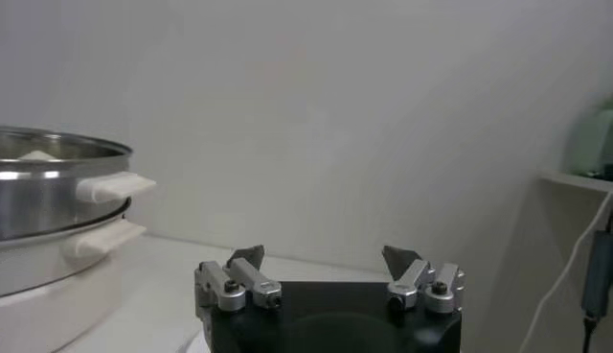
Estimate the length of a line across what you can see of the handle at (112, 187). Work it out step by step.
True span ~ 8.2 cm
Endpoints: (76, 194), (150, 180)
Span in the image = sqrt((150 - 76)**2 + (194 - 180)**2) = 75 px
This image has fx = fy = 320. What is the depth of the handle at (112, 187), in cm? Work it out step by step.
Distance from the camera = focal length * true span / span in the image = 320 * 8.2 / 75 = 35.0 cm
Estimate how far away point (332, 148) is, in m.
0.65
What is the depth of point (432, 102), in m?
0.62
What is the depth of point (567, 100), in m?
0.60
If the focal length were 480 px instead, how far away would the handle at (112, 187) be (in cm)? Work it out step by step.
Distance from the camera = focal length * true span / span in the image = 480 * 8.2 / 75 = 52.5 cm
